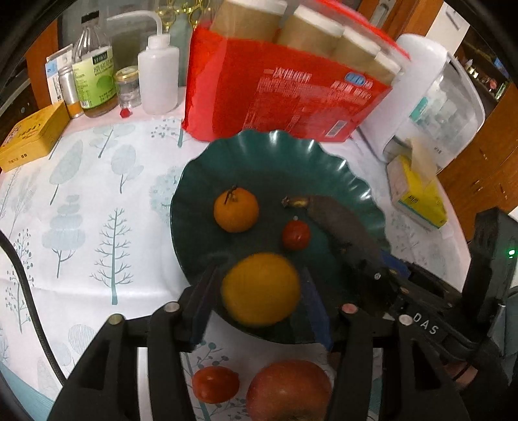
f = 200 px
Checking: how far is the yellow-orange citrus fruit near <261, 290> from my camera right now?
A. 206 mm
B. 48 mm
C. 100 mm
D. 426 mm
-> C.
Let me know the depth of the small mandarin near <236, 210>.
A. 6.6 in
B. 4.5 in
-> A.
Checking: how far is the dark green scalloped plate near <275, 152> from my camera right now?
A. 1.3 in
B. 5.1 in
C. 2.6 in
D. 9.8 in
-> D.
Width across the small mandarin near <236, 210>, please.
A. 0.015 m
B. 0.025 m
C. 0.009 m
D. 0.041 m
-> D.
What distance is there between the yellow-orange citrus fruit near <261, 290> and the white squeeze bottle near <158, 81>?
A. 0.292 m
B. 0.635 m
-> A.
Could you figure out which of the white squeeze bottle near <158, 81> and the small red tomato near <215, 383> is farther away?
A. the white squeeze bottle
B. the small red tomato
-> A.
